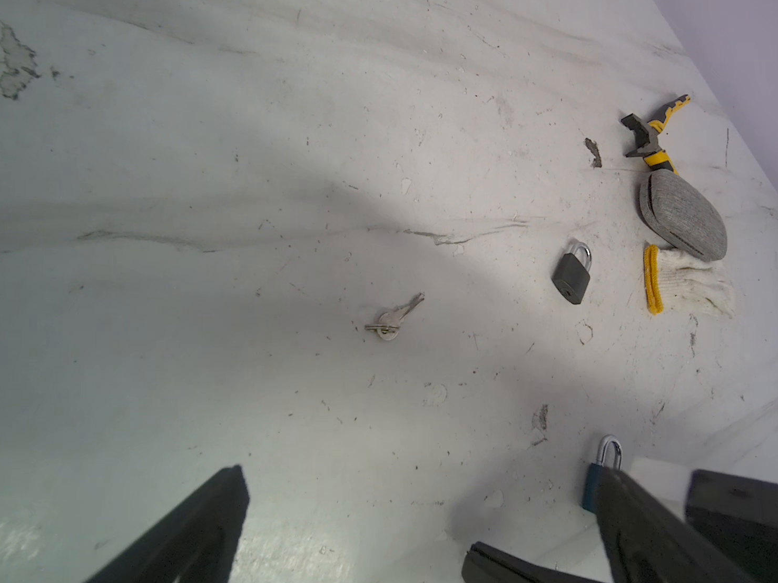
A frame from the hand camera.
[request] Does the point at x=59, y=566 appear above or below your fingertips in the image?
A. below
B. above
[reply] A
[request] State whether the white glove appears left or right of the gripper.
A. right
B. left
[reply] A
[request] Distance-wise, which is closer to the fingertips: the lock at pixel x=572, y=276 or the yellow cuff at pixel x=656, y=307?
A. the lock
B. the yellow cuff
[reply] A
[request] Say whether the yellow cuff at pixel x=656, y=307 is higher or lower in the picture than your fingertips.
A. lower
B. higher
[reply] B
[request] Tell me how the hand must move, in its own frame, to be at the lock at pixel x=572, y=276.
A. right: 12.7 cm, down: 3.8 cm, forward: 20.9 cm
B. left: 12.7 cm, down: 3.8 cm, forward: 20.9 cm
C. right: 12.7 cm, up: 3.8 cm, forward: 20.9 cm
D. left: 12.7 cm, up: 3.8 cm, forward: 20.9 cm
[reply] A
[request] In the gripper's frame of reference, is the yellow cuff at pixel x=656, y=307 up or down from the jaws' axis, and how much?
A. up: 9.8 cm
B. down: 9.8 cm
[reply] B
